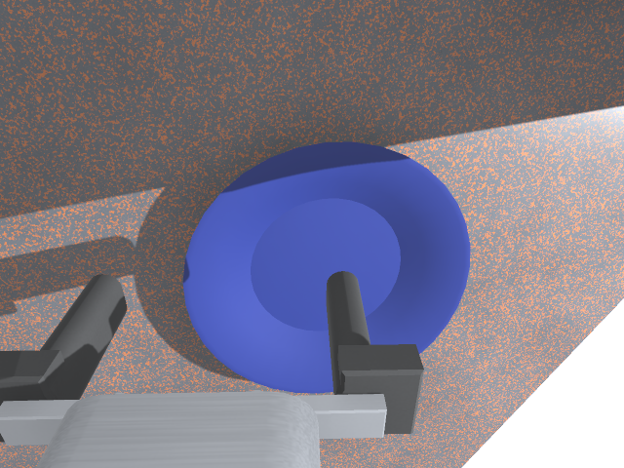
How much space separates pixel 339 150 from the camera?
193 millimetres

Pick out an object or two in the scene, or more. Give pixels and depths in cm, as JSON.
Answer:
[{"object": "plate", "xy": [313, 236], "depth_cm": 22.6}]

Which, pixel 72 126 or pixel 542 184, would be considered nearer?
pixel 72 126

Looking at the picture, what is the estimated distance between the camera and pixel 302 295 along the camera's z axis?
0.241m

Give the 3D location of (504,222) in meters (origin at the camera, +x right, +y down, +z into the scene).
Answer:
(0.107, -0.006, 0.244)

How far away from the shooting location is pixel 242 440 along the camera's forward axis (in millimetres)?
96

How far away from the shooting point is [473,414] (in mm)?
310

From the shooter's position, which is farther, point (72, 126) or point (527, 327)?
point (527, 327)

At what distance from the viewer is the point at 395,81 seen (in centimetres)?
20.2

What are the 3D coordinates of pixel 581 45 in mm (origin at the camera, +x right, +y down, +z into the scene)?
(127, -89, 208)

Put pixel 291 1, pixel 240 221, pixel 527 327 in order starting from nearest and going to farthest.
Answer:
1. pixel 291 1
2. pixel 240 221
3. pixel 527 327

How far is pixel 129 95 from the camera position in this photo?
188 millimetres

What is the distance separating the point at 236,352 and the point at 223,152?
105mm

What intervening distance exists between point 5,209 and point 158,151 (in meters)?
0.075

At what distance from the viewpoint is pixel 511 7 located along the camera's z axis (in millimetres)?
196

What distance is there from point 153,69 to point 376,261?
142 millimetres

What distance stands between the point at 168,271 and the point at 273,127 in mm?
92

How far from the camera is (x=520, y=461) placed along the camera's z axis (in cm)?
34.2
